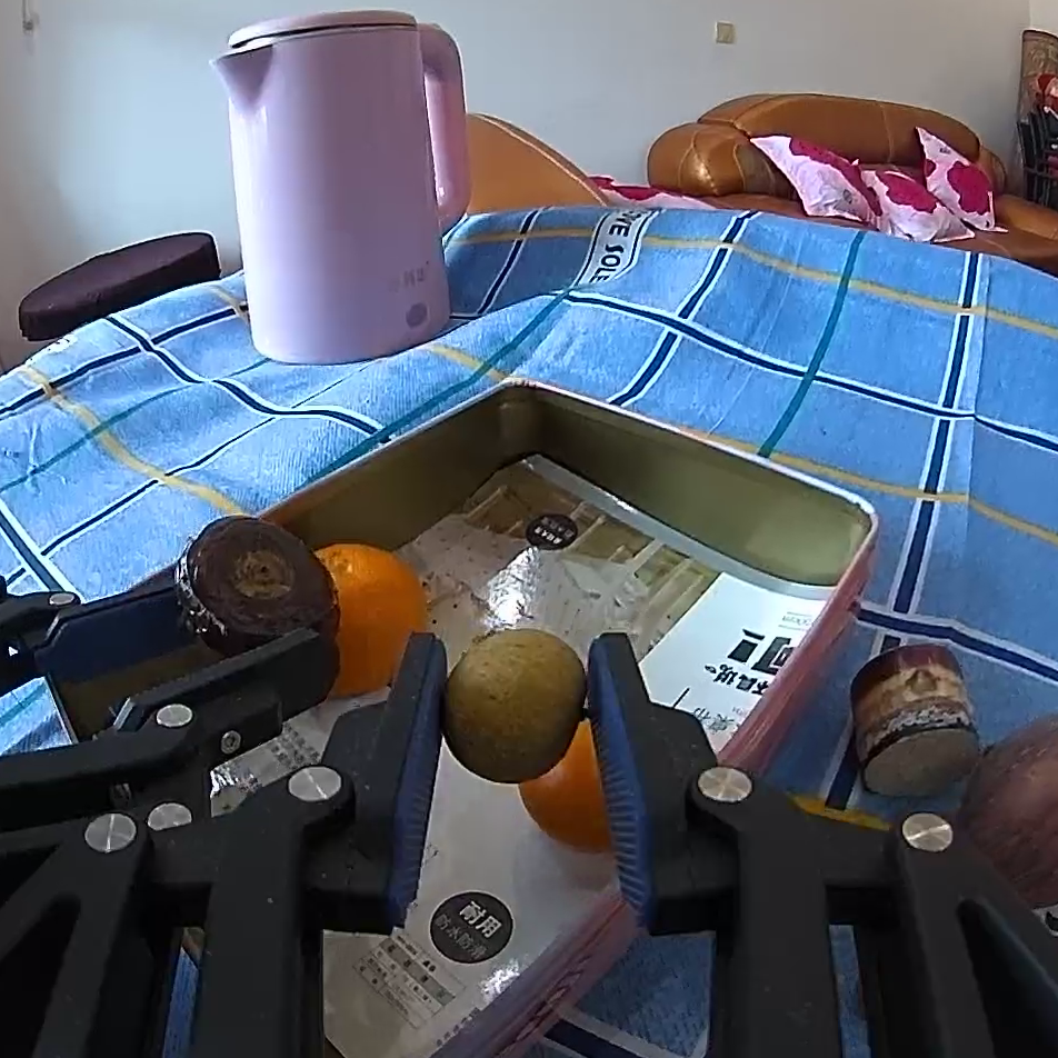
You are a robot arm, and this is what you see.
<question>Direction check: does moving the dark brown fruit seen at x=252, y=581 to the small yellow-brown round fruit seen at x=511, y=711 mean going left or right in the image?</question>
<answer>right</answer>
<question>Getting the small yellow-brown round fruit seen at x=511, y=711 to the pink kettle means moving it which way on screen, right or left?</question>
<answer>left</answer>
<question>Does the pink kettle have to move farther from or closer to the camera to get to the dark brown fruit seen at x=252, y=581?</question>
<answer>closer</answer>
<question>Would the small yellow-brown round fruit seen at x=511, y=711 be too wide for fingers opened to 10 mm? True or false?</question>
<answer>true</answer>
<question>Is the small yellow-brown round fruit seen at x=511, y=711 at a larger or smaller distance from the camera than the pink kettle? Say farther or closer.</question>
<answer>closer</answer>
